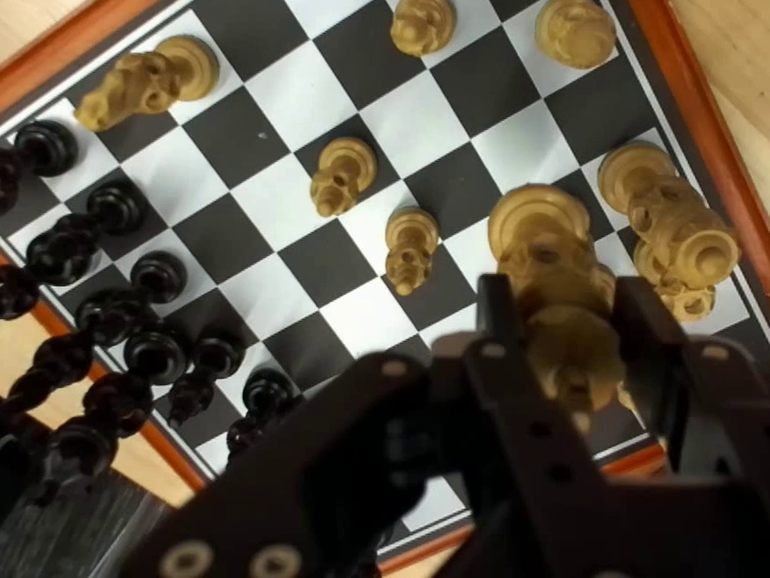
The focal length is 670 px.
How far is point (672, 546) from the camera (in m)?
0.083
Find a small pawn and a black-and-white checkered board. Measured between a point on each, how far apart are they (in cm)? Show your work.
Small pawn: at (411, 231), depth ≈ 33.1 cm
Black-and-white checkered board: at (484, 119), depth ≈ 32.2 cm
Offset in the image plane ≈ 6.4 cm
Depth offset = 33.1 − 32.2 = 0.9 cm
Total distance = √(offset in the image plane² + depth offset²) = √(6.4² + 0.9²) = 6.5 cm
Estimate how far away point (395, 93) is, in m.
0.319
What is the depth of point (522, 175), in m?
0.332
